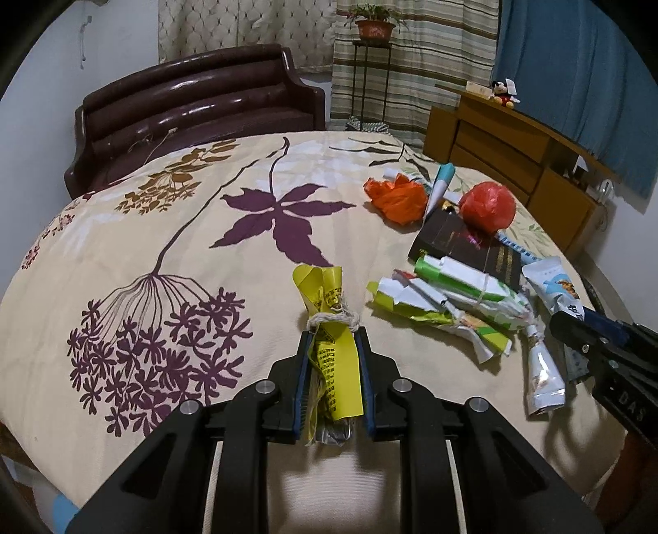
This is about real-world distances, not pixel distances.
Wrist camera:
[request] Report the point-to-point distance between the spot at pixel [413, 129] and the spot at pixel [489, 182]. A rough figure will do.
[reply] 2223 mm
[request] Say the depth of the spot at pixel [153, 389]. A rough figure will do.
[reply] 107 mm
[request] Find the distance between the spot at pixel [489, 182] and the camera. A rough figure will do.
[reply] 175 mm
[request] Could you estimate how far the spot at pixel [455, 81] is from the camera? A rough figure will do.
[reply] 1416 mm
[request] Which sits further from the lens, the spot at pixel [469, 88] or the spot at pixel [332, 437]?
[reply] the spot at pixel [469, 88]
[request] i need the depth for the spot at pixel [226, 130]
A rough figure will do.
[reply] 1309 mm
